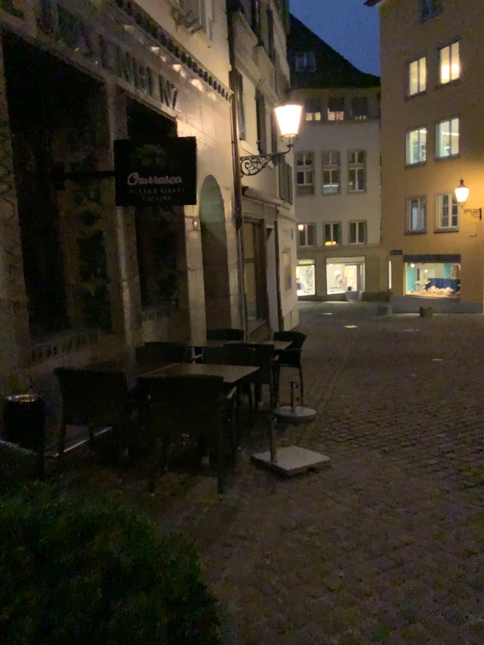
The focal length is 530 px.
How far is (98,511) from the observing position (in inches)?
43.7

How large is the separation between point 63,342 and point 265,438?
1980 mm

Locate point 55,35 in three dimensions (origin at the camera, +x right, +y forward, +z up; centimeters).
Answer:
(-149, 427, 225)

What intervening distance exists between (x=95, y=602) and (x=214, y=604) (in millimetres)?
547

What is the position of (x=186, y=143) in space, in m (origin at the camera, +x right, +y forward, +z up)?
(-0.51, 4.93, 1.60)

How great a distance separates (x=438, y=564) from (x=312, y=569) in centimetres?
58

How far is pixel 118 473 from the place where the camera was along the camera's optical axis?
3771mm

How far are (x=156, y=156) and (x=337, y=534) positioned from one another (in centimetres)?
356

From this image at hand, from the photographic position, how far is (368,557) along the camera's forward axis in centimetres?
254

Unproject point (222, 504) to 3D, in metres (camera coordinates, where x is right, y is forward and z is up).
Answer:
(-0.12, 3.27, -1.16)

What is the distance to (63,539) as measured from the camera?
3.44 feet

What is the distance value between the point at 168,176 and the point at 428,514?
347 centimetres

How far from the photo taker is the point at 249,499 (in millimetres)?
3330

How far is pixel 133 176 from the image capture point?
4859mm

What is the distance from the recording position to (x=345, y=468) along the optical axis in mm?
3793

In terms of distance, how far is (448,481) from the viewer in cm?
344

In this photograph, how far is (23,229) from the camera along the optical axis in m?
3.80
